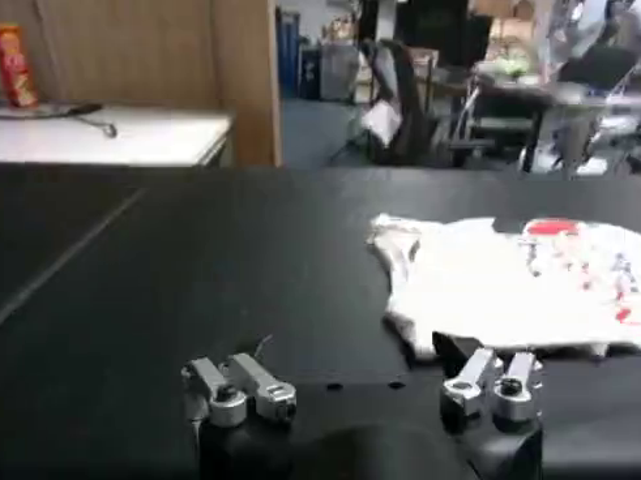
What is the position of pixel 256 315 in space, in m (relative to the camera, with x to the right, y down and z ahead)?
(-0.056, 0.067, 0.385)

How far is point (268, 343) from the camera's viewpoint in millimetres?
351

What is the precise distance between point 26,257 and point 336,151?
3.682 m

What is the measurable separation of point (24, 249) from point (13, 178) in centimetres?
28.8

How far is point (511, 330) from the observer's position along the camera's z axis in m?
0.337

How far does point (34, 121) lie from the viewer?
111.8 cm

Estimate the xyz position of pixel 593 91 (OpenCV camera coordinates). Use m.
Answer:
(1.113, -0.604, 1.705)

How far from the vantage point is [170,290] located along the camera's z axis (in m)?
0.416

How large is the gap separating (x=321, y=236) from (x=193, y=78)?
118.5cm

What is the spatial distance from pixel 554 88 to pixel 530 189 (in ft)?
4.758

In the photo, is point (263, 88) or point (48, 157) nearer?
point (48, 157)

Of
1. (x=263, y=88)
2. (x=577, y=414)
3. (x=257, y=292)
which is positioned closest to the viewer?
(x=577, y=414)

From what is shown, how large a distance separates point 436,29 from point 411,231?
2214 millimetres

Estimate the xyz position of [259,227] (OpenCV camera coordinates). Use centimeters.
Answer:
(-7.7, -1.6, 54.7)

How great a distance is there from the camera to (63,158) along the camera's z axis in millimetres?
830

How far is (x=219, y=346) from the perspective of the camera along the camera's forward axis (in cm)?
34.7

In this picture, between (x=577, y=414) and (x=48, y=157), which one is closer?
(x=577, y=414)

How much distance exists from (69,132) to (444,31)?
201.6 cm

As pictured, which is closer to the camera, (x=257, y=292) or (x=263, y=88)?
(x=257, y=292)

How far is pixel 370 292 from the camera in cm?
41.7

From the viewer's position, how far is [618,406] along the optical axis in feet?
0.940

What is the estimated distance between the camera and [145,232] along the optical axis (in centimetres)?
52.5

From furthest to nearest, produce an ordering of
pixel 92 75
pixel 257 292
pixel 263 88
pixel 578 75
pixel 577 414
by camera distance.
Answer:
pixel 578 75 > pixel 92 75 > pixel 263 88 > pixel 257 292 > pixel 577 414
